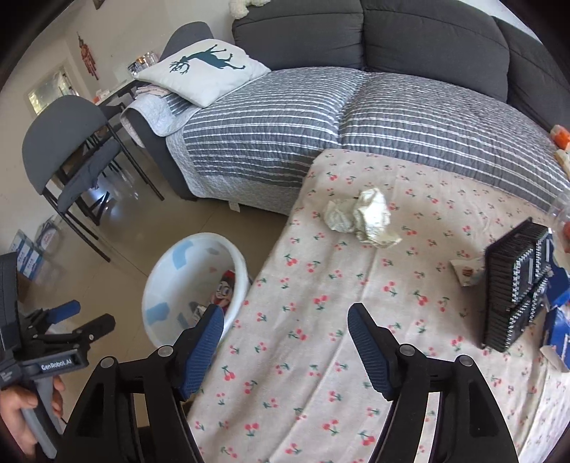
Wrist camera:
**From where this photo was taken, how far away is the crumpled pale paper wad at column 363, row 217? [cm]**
About 21.2 centimeters.

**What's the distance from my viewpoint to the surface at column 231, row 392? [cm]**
Looks like 19.2 centimeters.

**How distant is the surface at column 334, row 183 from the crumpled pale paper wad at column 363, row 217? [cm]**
I get 12.4 centimeters.

